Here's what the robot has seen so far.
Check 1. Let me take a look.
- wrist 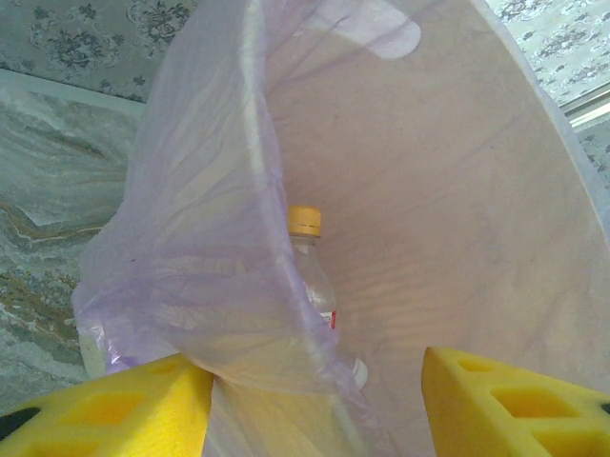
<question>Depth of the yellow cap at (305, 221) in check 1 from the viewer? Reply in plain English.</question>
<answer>By my estimate, the yellow cap at (305, 221) in check 1 is 23.8 centimeters from the camera.</answer>
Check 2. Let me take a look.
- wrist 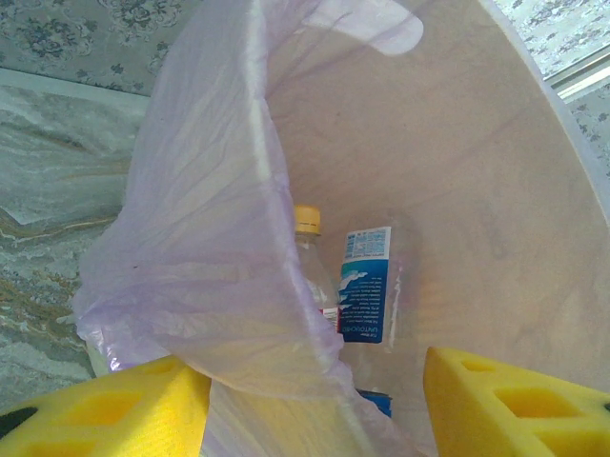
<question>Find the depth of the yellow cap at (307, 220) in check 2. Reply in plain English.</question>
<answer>The yellow cap at (307, 220) in check 2 sits 24.3 centimeters from the camera.</answer>
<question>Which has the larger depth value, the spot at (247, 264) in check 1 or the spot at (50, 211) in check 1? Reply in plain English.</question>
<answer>Of the spot at (247, 264) in check 1 and the spot at (50, 211) in check 1, the more remote from the camera is the spot at (50, 211) in check 1.</answer>
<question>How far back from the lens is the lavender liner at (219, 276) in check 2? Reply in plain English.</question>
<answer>The z-distance from the camera to the lavender liner at (219, 276) in check 2 is 7.6 centimeters.</answer>
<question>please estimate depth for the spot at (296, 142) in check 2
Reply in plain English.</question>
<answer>The spot at (296, 142) in check 2 is at a depth of 29.4 centimeters.</answer>
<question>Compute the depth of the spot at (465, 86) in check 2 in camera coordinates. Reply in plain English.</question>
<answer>In camera coordinates, the spot at (465, 86) in check 2 has a depth of 24.6 centimeters.</answer>
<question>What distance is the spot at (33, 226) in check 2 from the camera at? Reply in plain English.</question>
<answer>The spot at (33, 226) in check 2 sits 29.6 centimeters from the camera.</answer>
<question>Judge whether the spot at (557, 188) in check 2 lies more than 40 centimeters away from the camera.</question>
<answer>No.</answer>
